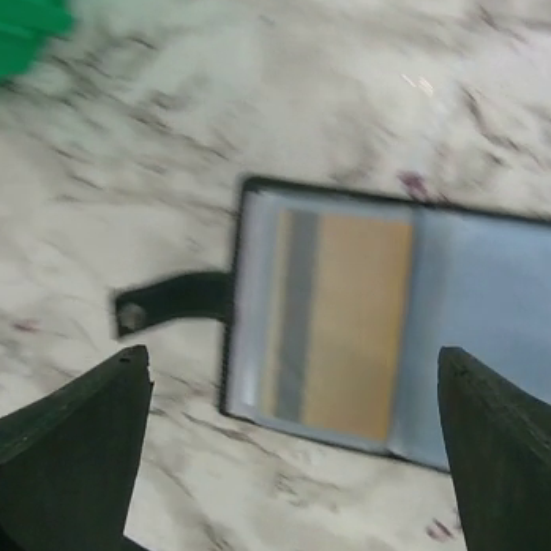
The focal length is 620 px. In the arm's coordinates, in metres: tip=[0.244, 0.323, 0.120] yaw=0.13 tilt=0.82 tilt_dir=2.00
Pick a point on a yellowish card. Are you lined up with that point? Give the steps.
Yellowish card: pixel (354, 329)
Spot straight below the gripper: (376, 310)
Error right in the picture ~ -0.008 m
Error up in the picture ~ -0.007 m
Picture right, in the arm's axes = (cos(yaw), sin(yaw)) = (cos(0.13), sin(0.13)) = (0.992, 0.130)
Picture up, in the arm's axes = (-sin(yaw), cos(yaw)) = (-0.130, 0.992)
Move = error right * picture right + error up * picture up = -0.008 * (0.992, 0.130) + (-0.007) * (-0.130, 0.992) = (-0.007, -0.008) m
Goal = tip + move = (0.244, 0.323) + (-0.007, -0.008) = (0.237, 0.315) m
Distance to move = sqrt((-0.007)**2 + (-0.008)**2) = 0.011 m
Lined up (within 0.02 m)? 0.011 < 0.02, so yes
